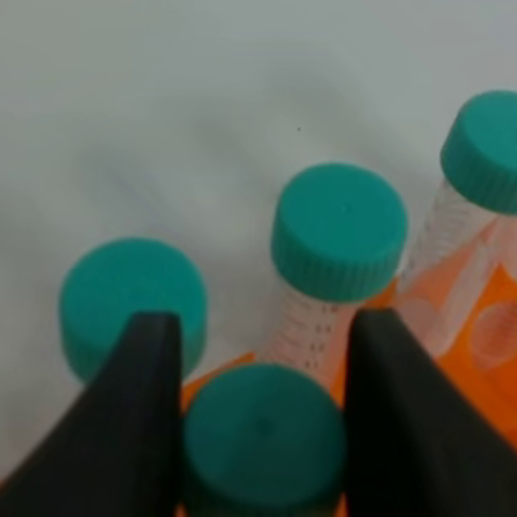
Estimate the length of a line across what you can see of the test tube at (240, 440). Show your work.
True size ≈ 1.9 cm
Endpoints: (183, 440), (345, 440)
Size in pixels = 345 - 183 = 162 px
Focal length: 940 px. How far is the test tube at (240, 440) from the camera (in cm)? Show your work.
Depth = focal length × true size / size in pixels = 940 × 1.9 / 162 = 11.0 cm
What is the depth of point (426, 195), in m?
0.313
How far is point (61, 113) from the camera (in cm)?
31.9
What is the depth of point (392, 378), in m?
0.101
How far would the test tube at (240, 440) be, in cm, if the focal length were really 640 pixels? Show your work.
Depth = focal length × true size / size in pixels = 640 × 1.9 / 162 = 7.5 cm
